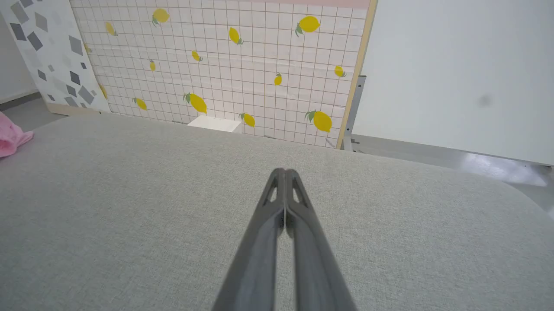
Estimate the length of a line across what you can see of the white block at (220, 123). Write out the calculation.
Actual span ≈ 23.4 cm
Edges: (193, 120), (241, 127)
Apparent span = √((241 - 193)² + (127 - 120)²) = 49 px
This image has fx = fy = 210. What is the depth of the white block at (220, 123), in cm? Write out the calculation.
Distance from the camera = focal length · actual span / apparent span = 210 · 23.4 / 49 = 100.3 cm
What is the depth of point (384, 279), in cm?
21.6
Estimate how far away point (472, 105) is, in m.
0.903
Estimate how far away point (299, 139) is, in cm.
97.6
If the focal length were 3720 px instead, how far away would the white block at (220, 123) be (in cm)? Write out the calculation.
Distance from the camera = focal length · actual span / apparent span = 3720 · 23.4 / 49 = 1776.5 cm
